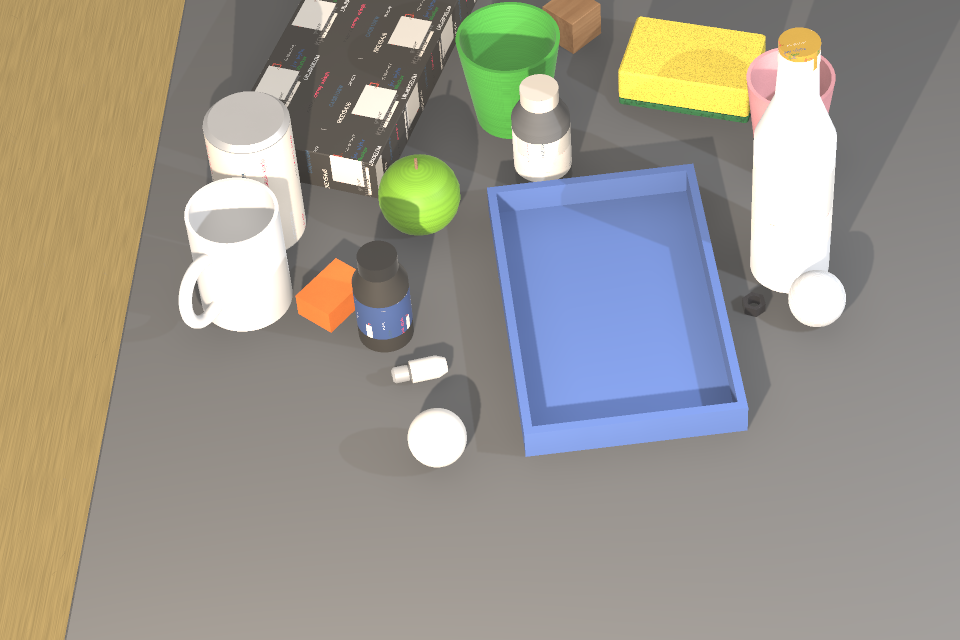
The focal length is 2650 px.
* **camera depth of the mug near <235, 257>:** 1.95 metres
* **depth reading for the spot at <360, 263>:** 1.94 metres
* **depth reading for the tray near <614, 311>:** 2.00 metres
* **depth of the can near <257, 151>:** 1.97 metres
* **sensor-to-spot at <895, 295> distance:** 2.00 metres
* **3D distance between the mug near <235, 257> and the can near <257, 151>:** 0.08 metres
